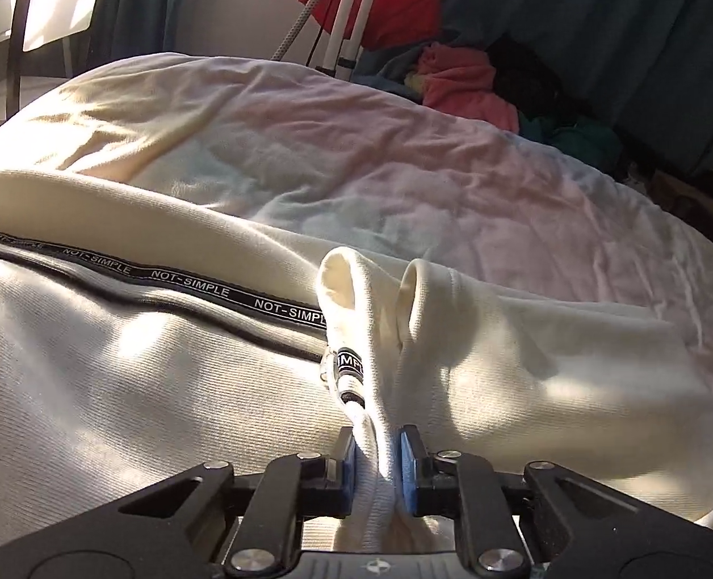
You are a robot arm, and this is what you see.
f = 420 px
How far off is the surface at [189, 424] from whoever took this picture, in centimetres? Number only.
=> 15
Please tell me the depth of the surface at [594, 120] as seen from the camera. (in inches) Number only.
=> 43
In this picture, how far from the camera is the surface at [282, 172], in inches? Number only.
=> 13
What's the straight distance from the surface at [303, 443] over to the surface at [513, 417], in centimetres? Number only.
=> 9
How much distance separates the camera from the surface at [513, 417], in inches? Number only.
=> 7
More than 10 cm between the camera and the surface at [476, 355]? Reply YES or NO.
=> YES
